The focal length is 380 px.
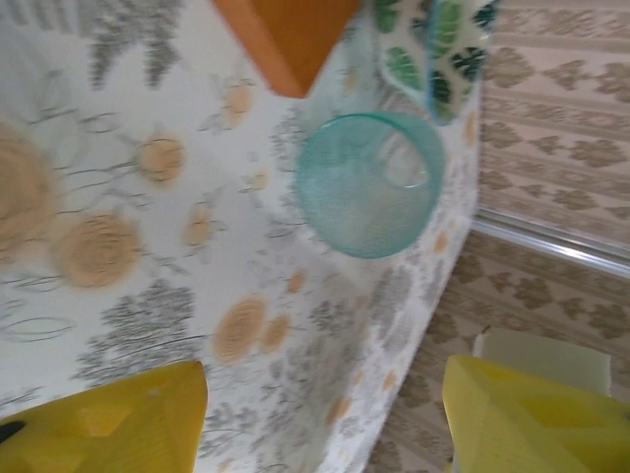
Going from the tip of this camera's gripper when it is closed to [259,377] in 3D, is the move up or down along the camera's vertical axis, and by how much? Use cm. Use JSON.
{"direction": "down", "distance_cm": 6.2}

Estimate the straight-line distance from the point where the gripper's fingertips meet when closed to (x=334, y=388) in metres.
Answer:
0.34

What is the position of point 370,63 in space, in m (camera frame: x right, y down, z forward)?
(0.034, -0.112, 0.247)

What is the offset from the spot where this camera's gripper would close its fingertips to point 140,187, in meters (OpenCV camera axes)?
(-0.067, -0.052, 0.046)

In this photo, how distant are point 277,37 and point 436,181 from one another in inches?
4.06

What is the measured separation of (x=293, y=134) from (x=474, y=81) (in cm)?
14.6

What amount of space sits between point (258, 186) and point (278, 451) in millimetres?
256

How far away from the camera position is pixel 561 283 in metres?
0.76

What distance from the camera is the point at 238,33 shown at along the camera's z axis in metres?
0.15

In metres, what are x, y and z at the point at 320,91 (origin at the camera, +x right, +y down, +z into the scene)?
(0.001, -0.081, 0.212)

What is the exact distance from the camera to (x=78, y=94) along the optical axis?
0.11 meters

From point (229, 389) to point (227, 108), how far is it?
16.7 centimetres

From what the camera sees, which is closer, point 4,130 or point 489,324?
point 4,130

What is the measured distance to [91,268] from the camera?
0.13 metres

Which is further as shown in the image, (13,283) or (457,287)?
(457,287)

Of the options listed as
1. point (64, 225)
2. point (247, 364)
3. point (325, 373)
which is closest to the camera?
point (64, 225)

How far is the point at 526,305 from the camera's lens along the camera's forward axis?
0.77 m

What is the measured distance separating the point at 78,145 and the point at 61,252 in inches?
1.39

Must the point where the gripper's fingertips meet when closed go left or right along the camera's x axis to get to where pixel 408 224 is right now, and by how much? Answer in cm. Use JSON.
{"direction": "right", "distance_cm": 4.6}

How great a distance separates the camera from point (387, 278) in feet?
1.42

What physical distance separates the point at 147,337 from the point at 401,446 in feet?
2.38

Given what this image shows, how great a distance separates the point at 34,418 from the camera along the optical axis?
0.216 ft

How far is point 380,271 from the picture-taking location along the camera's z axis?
1.321ft

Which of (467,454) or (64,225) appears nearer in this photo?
(467,454)

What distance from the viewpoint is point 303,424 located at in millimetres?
366

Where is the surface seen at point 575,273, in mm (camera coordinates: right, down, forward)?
(516, 73, 763)

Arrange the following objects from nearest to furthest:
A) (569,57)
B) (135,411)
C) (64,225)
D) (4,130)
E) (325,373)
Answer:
(135,411)
(4,130)
(64,225)
(325,373)
(569,57)
